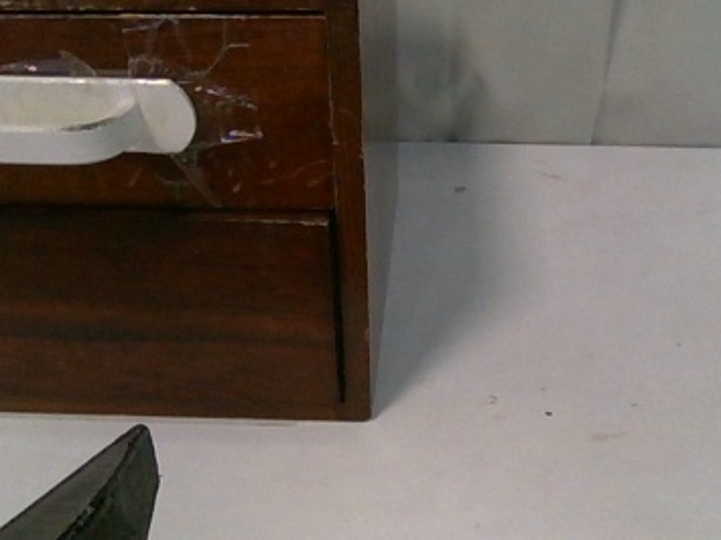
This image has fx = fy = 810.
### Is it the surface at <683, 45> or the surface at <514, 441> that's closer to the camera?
The surface at <514, 441>

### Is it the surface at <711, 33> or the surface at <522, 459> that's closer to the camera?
The surface at <522, 459>

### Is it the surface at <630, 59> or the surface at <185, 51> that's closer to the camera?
The surface at <185, 51>

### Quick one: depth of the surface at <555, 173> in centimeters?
62.3 cm

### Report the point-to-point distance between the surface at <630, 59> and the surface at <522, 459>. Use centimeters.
37.0 cm

